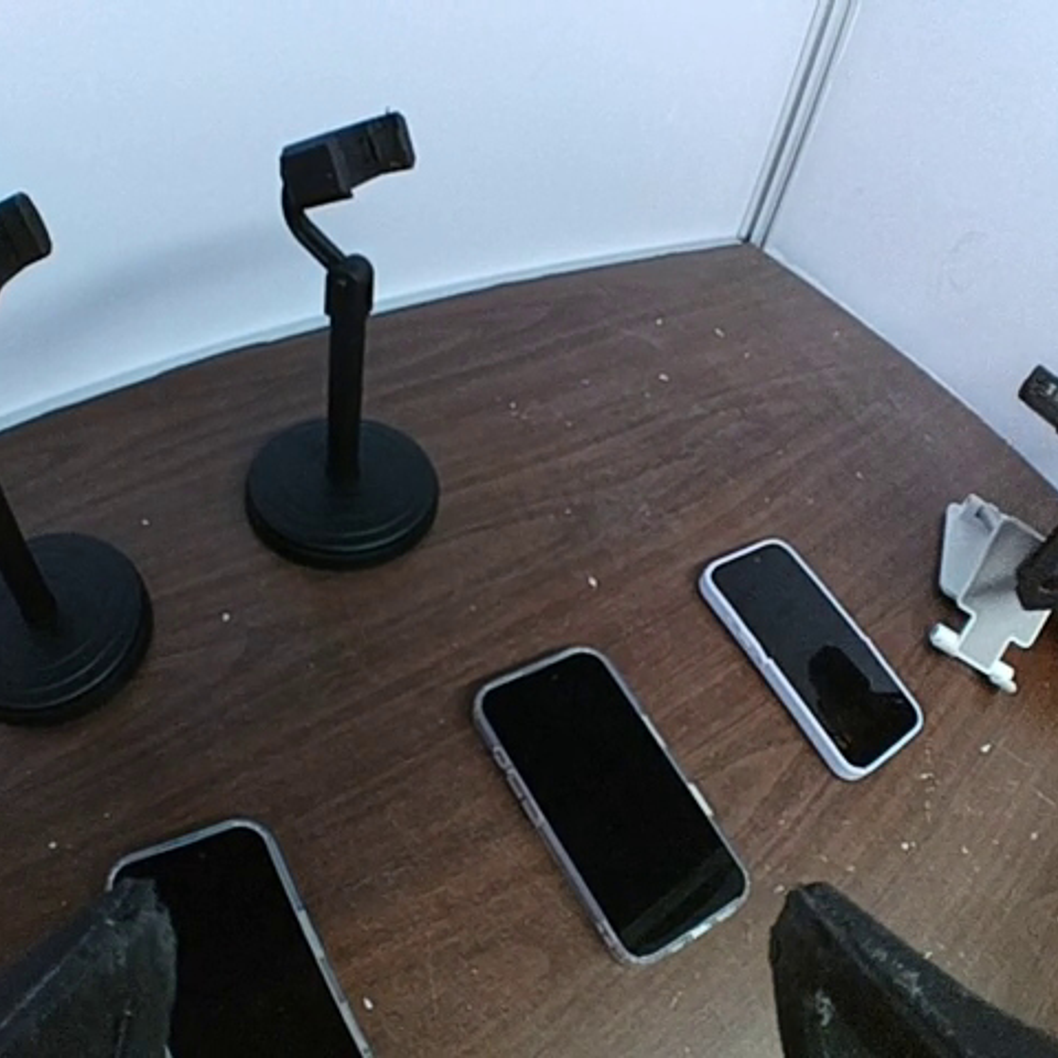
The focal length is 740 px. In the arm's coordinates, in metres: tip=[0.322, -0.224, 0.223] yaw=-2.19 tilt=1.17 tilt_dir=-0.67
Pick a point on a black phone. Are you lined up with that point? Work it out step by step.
Black phone: pixel (258, 990)
Where the gripper would land if lowered vertically: (404, 1043)
Offset right in the image ~ -0.058 m
Offset up in the image ~ 0.015 m
Image right, in the arm's axes = (cos(yaw), sin(yaw)) = (cos(-2.19), sin(-2.19)) = (-0.580, -0.814)
Image up, in the arm's axes = (-sin(yaw), cos(yaw)) = (0.814, -0.580)
Move = offset right * image right + offset up * image up = -0.058 * (-0.580, -0.814) + 0.015 * (0.814, -0.580) = (0.046, 0.039) m
Goal = tip + move = (0.322, -0.224) + (0.046, 0.039) = (0.368, -0.185) m
Distance to move = sqrt(0.046**2 + 0.039**2) = 0.060 m
Lined up (within 0.02 m)? 0.060 >= 0.02, so no
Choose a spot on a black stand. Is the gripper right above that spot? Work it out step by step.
Black stand: pixel (54, 618)
Where the gripper would land if lowered vertically: (404, 1043)
Offset right in the image ~ -0.186 m
Offset up in the image ~ 0.171 m
Image right, in the arm's axes = (cos(yaw), sin(yaw)) = (cos(-2.19), sin(-2.19)) = (-0.580, -0.814)
Image up, in the arm's axes = (-sin(yaw), cos(yaw)) = (0.814, -0.580)
Move = offset right * image right + offset up * image up = -0.186 * (-0.580, -0.814) + 0.171 * (0.814, -0.580) = (0.247, 0.052) m
Goal = tip + move = (0.322, -0.224) + (0.247, 0.052) = (0.569, -0.172) m
Distance to move = sqrt(0.247**2 + 0.052**2) = 0.252 m
Lined up (within 0.02 m)? 0.252 >= 0.02, so no
